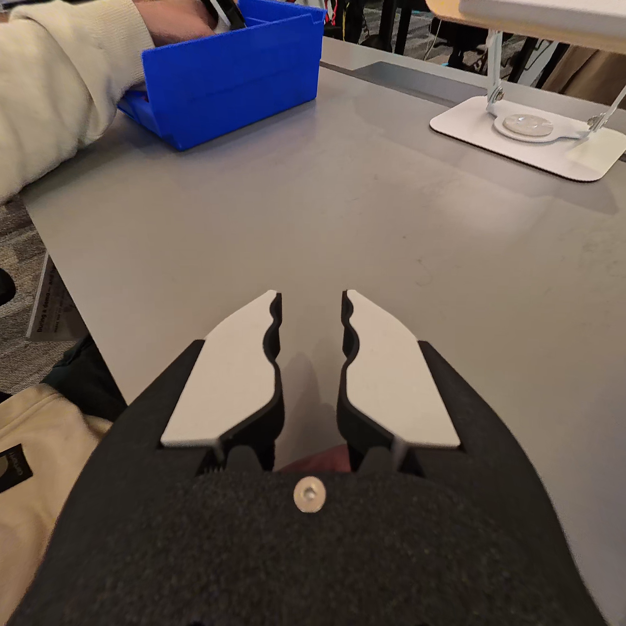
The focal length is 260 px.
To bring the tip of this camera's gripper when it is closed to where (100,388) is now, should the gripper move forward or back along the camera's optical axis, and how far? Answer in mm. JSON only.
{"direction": "forward", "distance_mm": 162}

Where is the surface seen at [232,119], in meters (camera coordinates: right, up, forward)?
(-0.116, 0.279, 0.379)

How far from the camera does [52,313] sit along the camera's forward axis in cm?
49.3

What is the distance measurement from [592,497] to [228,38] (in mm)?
520

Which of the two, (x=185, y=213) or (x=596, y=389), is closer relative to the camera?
(x=596, y=389)

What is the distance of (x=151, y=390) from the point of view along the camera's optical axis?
0.074m

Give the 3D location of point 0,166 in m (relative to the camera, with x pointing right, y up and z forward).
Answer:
(-0.325, 0.153, 0.273)

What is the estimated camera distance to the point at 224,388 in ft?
0.246

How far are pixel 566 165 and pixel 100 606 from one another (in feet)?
1.625

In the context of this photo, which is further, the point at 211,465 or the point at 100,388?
the point at 100,388

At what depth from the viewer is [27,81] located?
0.264 m

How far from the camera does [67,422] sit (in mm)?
255

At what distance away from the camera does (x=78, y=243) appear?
261mm

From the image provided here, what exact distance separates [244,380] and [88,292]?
230mm

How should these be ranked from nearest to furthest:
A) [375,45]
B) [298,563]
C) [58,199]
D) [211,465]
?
[298,563]
[211,465]
[58,199]
[375,45]

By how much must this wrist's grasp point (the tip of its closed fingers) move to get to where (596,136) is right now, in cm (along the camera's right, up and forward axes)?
(38.7, 23.2, 21.5)

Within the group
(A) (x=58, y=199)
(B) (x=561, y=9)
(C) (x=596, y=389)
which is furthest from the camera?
(A) (x=58, y=199)

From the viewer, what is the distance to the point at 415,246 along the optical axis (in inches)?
9.93

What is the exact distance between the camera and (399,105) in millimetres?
439

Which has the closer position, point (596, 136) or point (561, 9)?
point (561, 9)

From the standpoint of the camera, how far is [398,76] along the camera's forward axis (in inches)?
20.37

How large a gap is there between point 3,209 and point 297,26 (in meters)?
2.113

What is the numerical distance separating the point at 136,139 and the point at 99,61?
0.095 m

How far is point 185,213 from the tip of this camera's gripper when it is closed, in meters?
0.222

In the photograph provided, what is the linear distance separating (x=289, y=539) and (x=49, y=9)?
490 millimetres

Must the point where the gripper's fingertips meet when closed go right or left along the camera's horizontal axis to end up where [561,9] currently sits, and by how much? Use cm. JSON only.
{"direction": "right", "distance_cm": 21.5}

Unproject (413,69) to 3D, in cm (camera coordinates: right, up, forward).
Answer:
(20.6, 49.9, 53.8)
